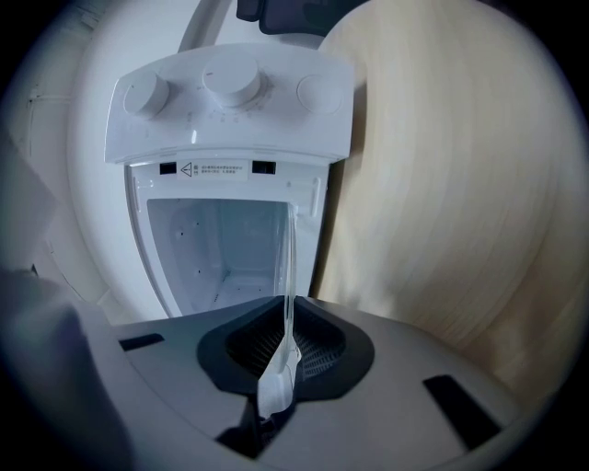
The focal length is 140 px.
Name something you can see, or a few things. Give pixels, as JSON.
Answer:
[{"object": "clear glass turntable plate", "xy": [286, 276]}]

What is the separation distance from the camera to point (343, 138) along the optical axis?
97 mm

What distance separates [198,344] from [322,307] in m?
0.074

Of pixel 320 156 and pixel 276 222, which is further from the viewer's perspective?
pixel 276 222

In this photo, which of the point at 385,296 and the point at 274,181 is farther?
the point at 274,181

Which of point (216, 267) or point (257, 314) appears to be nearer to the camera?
point (257, 314)

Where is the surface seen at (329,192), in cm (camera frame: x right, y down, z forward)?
(4.6, -5.3, 17.6)

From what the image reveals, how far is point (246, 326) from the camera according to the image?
2.53 inches

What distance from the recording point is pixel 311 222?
0.505 ft

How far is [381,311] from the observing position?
0.090 metres

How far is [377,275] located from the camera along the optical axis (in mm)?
97

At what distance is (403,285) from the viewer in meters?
0.074

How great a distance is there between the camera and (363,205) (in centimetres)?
11.6

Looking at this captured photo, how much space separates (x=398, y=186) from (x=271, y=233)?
0.374 meters

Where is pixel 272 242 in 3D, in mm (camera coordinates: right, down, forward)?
(-67, 31, 436)

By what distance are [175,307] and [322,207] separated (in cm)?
27.1

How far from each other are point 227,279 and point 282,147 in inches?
17.00

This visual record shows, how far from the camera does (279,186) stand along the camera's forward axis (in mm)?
134
